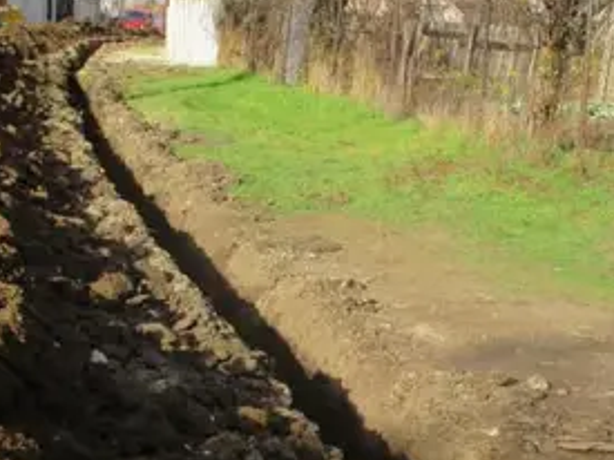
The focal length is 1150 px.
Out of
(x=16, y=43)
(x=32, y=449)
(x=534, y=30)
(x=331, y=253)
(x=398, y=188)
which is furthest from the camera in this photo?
(x=16, y=43)

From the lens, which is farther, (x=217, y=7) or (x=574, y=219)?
(x=217, y=7)

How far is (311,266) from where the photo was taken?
8.67m

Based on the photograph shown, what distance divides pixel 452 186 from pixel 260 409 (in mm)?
6978

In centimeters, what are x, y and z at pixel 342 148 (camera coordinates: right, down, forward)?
(45, -101, 1445)

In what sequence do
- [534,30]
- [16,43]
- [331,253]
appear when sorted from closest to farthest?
[331,253]
[534,30]
[16,43]

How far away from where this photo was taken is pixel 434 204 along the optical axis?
36.2 ft

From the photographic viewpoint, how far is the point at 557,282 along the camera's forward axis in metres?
8.30

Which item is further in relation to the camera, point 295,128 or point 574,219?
point 295,128

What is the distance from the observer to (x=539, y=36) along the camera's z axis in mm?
13934

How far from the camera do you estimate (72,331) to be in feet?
17.6

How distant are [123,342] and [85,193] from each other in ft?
15.3

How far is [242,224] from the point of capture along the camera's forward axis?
396 inches

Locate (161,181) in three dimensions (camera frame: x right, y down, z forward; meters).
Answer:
(-1.51, -0.50, 12.34)

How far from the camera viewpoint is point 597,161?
12.6m

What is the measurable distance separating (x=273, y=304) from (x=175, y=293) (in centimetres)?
118

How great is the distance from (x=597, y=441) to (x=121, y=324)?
98.0 inches

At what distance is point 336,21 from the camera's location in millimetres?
20658

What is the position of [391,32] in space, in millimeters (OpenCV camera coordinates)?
(1357, -3123, 18378)

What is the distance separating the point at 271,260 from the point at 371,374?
8.19ft

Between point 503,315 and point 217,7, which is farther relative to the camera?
point 217,7

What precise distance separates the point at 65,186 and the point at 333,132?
6.19 m

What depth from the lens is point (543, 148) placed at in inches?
503
